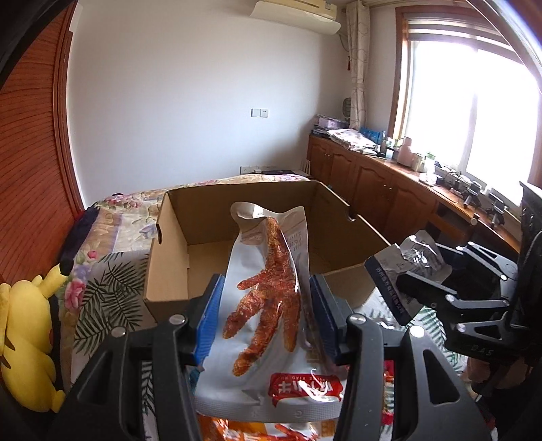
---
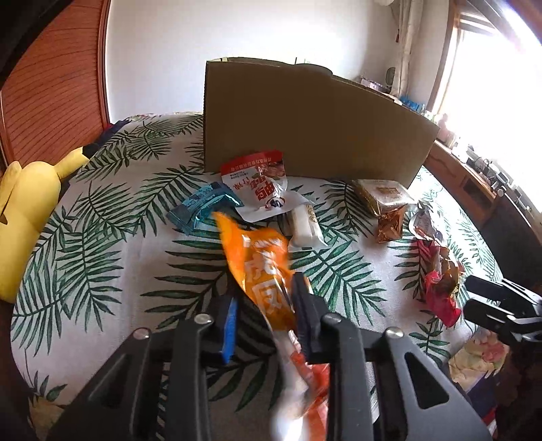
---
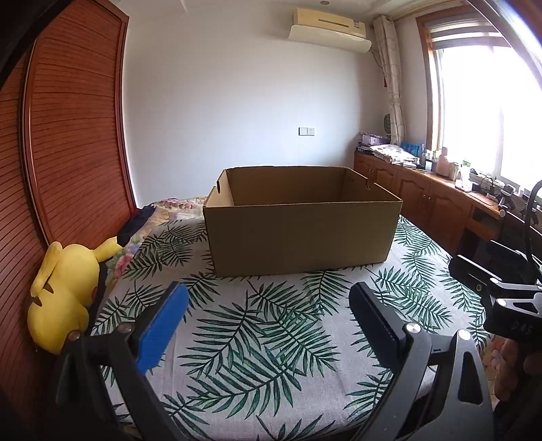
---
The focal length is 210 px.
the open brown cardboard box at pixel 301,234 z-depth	0.29 m
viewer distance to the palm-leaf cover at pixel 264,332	0.23 m
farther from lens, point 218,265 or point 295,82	point 295,82
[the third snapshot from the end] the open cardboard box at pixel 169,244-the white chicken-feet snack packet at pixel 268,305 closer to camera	the white chicken-feet snack packet
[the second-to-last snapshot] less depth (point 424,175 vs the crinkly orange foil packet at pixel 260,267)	the crinkly orange foil packet at pixel 260,267
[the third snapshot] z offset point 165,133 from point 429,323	1.56 m
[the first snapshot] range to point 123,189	1.68 m
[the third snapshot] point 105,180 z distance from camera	0.79 m
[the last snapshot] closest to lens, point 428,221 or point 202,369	point 202,369
